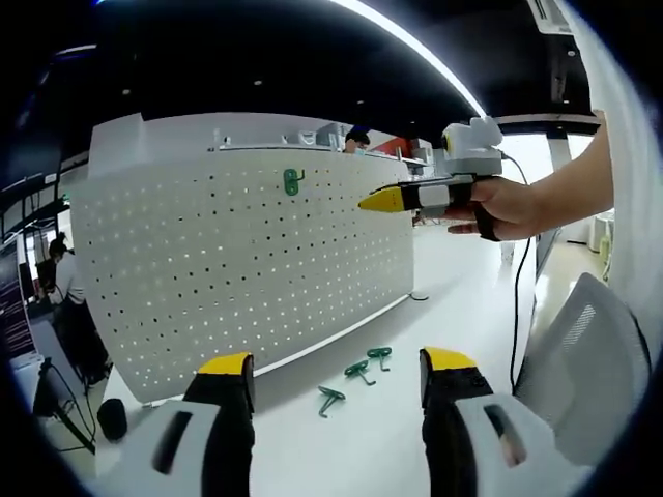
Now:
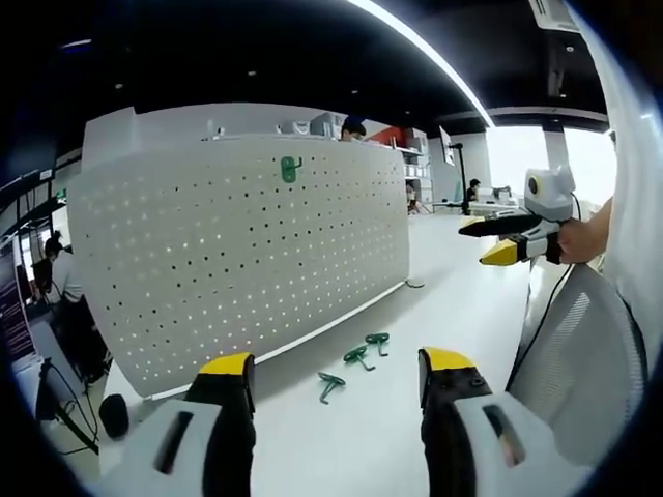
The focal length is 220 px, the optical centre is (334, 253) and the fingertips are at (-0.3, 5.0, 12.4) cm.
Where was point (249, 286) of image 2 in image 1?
[250, 298]
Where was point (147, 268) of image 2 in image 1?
[149, 278]
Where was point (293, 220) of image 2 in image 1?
[296, 232]
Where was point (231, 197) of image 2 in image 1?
[233, 209]
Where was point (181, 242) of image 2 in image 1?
[183, 253]
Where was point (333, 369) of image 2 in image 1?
[333, 383]
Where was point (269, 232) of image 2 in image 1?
[271, 245]
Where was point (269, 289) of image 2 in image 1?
[271, 302]
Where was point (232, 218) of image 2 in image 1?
[234, 230]
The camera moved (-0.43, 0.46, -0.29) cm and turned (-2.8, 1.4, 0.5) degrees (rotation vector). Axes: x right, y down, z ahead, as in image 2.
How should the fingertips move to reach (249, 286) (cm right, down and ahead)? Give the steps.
Match in image 1: (250, 298)
Lens distortion: small
Without the rotation = (250, 298) rotated by (2.8, -1.4, -0.5) degrees = (245, 288)
Parallax in x = 245 - 249 = -4 px, too small to triangulate
Depth by eye ~ 32.2 cm
Right of the camera ~ -13.4 cm
Down from the camera ~ 5.1 cm
Offset = (right, down, depth) - fingertips = (-13.4, 5.1, 32.2) - (-0.3, 5.0, 12.4) = (-13.1, 0.1, 19.8) cm
If I closed now, would that point be between the fingertips? no
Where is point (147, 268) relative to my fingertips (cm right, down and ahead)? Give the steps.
Match in image 1: (149, 278)
Lens distortion: too large to triangulate
Depth by eye ~ 21.6 cm
Right of the camera ~ -25.4 cm
Down from the camera ~ 2.1 cm
Offset = (right, down, depth) - fingertips = (-25.4, 2.1, 21.6) - (-0.3, 5.0, 12.4) = (-25.1, -2.9, 9.2) cm
If I closed now, would that point be between the fingertips? no
